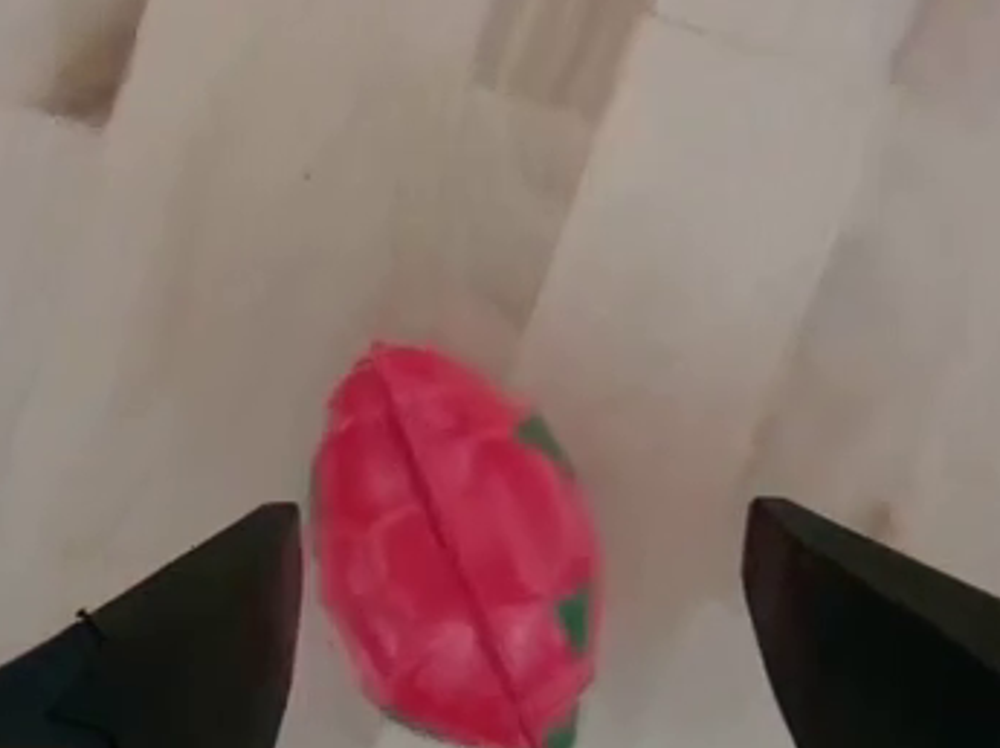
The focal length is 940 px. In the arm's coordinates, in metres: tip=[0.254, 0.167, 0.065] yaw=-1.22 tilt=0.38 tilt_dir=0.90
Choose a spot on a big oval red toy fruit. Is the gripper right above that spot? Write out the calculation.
Big oval red toy fruit: pixel (447, 508)
Going straight down, the gripper lands at: (547, 487)
Gap right in the picture ≈ -0.014 m
Gap up in the picture ≈ -0.003 m
Picture right, in the arm's axes = (cos(yaw), sin(yaw)) = (cos(-1.22), sin(-1.22)) = (0.344, -0.939)
Picture up, in the arm's axes = (-sin(yaw), cos(yaw)) = (0.939, 0.344)
Move = gap right × picture right + gap up × picture up = -0.014 × (0.344, -0.939) + (-0.003) × (0.939, 0.344) = (-0.008, 0.012) m
New position = tip + move = (0.254, 0.167) + (-0.008, 0.012) = (0.246, 0.179) m
Distance to move = √((-0.008)² + 0.012²) = 0.014 m
Lined up (within 0.02 m)? 0.014 < 0.02, so yes
